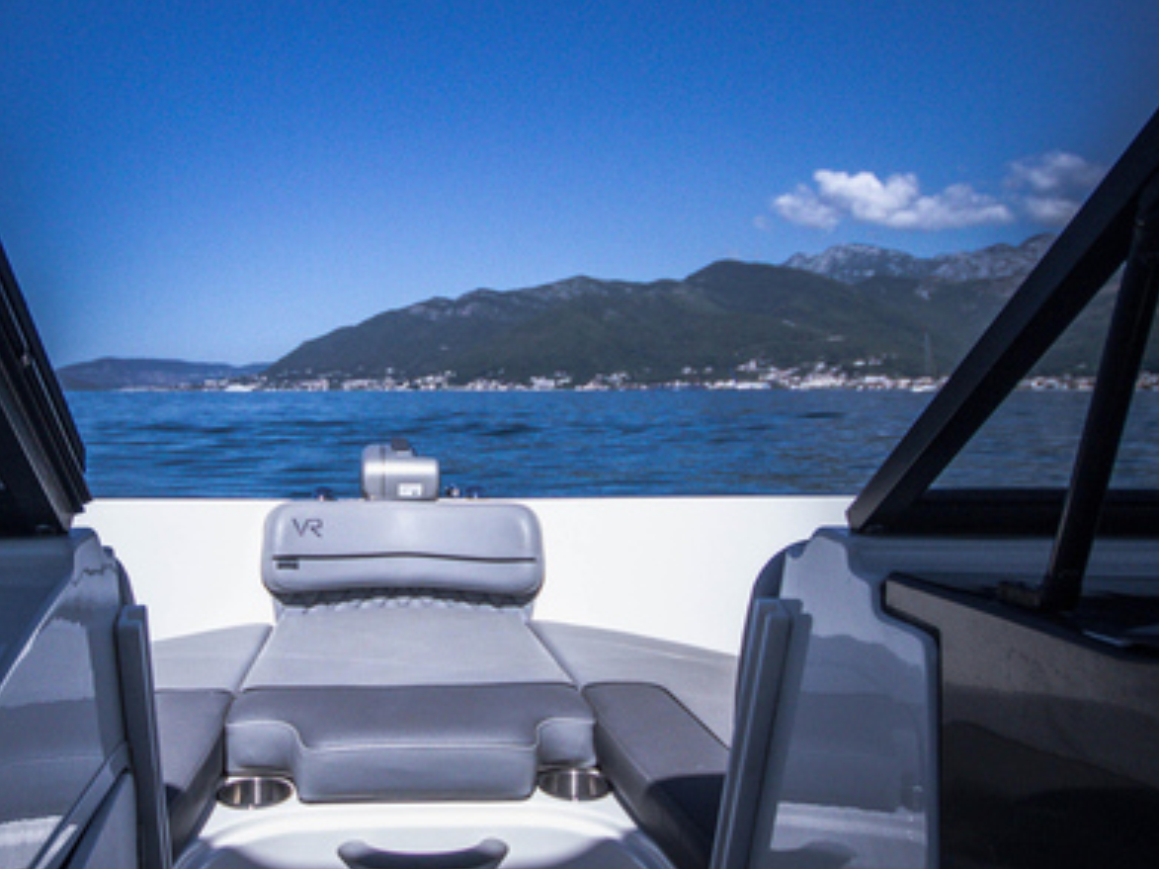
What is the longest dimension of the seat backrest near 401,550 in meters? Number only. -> 0.57
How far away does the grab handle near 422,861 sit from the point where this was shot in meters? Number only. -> 1.33
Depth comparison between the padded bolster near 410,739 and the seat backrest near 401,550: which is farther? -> seat backrest
